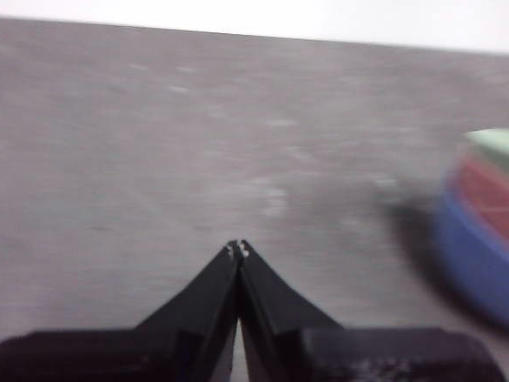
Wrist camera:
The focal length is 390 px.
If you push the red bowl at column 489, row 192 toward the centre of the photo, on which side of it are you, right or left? Right.
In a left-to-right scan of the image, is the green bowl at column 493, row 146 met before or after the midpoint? After.
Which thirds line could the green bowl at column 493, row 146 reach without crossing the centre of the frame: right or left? Right.
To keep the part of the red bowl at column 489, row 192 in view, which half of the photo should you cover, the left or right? Left.
